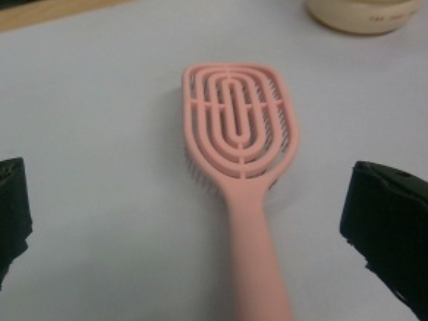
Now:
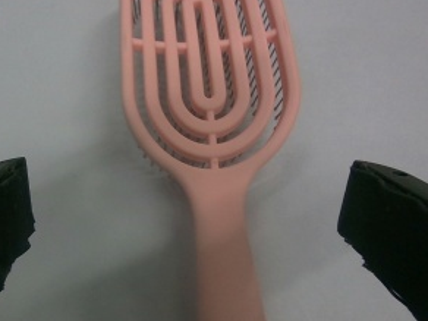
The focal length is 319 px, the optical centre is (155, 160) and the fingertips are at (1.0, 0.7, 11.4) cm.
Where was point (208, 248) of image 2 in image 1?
[240, 237]
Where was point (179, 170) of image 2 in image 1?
[219, 178]
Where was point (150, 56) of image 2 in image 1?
[201, 109]
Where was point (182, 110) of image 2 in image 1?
[222, 142]
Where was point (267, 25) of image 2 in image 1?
[276, 98]
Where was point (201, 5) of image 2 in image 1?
[233, 85]
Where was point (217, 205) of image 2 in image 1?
[246, 204]
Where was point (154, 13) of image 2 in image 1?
[204, 87]
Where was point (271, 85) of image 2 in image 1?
[279, 131]
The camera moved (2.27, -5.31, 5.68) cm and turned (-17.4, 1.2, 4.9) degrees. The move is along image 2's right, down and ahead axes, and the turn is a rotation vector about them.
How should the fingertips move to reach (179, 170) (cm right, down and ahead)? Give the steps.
Same point in image 1: (219, 178)
Lens distortion: small
Corrected for the turn = (219, 178) rotated by (17.4, -1.2, -4.9) degrees = (211, 74)
Parallax in y = 74 - 170 = -96 px
Pixels from centre = 74 - 160 = -86 px
Depth = (focal length · move down - pixels from centre · move ahead) / parallax = (319 · (-5.31) - (-86) · 5.68) / (-96) = (-1693.89 - (-488.48)) / (-96) = -1205.41 / (-96) = 12.6 cm
Right of the camera = (x - centre x) · depth / focal length = (179 - 155) · 12.6 / 319 = 0.9 cm
Down from the camera = (y - centre y) · depth / focal length = (170 - 160) · 12.6 / 319 = 0.4 cm
From the fingertips = (right, down, depth) - fingertips = (0.9, 0.4, 12.6) - (1.0, 0.7, 11.4) = (-0.1, -0.3, 1.2) cm
Is that point where the fingertips would close? maybe
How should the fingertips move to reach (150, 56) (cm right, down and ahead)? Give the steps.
Same point in image 1: (201, 109)
Lens distortion: small
Corrected for the turn = (201, 109) rotated by (17.4, -1.2, -4.9) degrees = (189, -3)
Parallax in y = -3 - 56 = -59 px
Pixels from centre = -3 - 160 = -163 px
Depth = (focal length · move down - pixels from centre · move ahead) / parallax = (319 · (-5.31) - (-163) · 5.68) / (-59) = (-1693.89 - (-925.84)) / (-59) = -768.05 / (-59) = 13.0 cm
Right of the camera = (x - centre x) · depth / focal length = (150 - 155) · 13.0 / 319 = -0.2 cm
Down from the camera = (y - centre y) · depth / focal length = (56 - 160) · 13.0 / 319 = -4.2 cm
From the fingertips = (right, down, depth) - fingertips = (-0.2, -4.2, 13.0) - (1.0, 0.7, 11.4) = (-1.2, -4.9, 1.6) cm
Is that point where the fingertips would close? no
